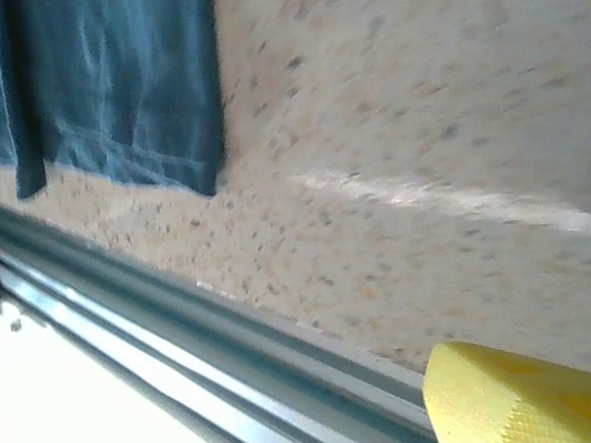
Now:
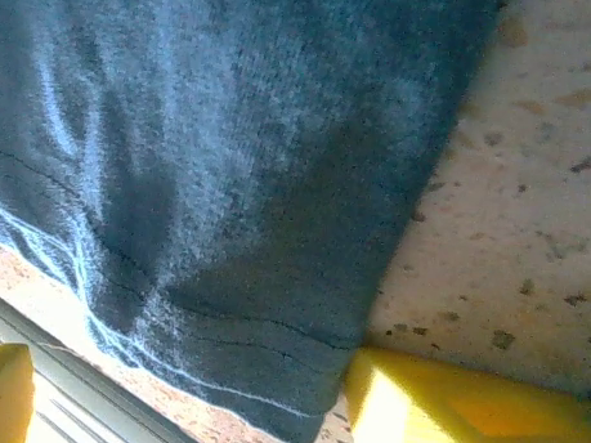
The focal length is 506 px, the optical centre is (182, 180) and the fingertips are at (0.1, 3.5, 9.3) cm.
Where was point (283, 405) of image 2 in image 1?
[190, 159]
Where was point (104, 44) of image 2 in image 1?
[103, 2]
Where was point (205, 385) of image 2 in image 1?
[161, 157]
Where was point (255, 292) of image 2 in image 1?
[173, 91]
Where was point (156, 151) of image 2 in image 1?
[127, 42]
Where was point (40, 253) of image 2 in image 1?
[82, 155]
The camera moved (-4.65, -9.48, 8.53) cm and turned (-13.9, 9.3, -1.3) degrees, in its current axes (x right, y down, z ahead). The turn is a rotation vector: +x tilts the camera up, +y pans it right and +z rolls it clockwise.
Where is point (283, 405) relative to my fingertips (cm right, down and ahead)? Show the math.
Match in image 1: (190, 159)
Lens distortion: small
Corrected for the turn = (190, 159) rotated by (13.9, -9.3, 1.3) degrees = (107, 30)
Disparity in y = 30 - 405 = -375 px
Pixels from centre = 30 - 180 = -150 px
Depth = (focal length * move down - pixels from centre * move ahead) / disparity = (506 * (-9.48) - (-150) * 8.53) / (-375) = (-4796.88 - (-1279.5)) / (-375) = -3517.38 / (-375) = 9.4 cm
Right of the camera = (x - centre x) * depth / focal length = (283 - 182) * 9.4 / 506 = 1.9 cm
Down from the camera = (y - centre y) * depth / focal length = (405 - 180) * 9.4 / 506 = 4.2 cm
Offset = (right, down, depth) - fingertips = (1.9, 4.2, 9.4) - (0.1, 3.5, 9.3) = (1.8, 0.7, 0.1) cm
Between the fingers? yes
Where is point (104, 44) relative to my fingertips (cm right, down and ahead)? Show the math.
Match in image 1: (103, 2)
Lens distortion: small
Corrected for the turn = (103, 2) rotated by (13.9, -9.3, 1.3) degrees = (5, -167)
Disparity in y = -167 - 44 = -211 px
Pixels from centre = -167 - 180 = -347 px
Depth = (focal length * move down - pixels from centre * move ahead) / disparity = (506 * (-9.48) - (-347) * 8.53) / (-211) = (-4796.88 - (-2959.91)) / (-211) = -1836.97 / (-211) = 8.7 cm
Right of the camera = (x - centre x) * depth / focal length = (104 - 182) * 8.7 / 506 = -1.3 cm
Down from the camera = (y - centre y) * depth / focal length = (44 - 180) * 8.7 / 506 = -2.3 cm
Offset = (right, down, depth) - fingertips = (-1.3, -2.3, 8.7) - (0.1, 3.5, 9.3) = (-1.4, -5.8, -0.6) cm
Between the fingers? no
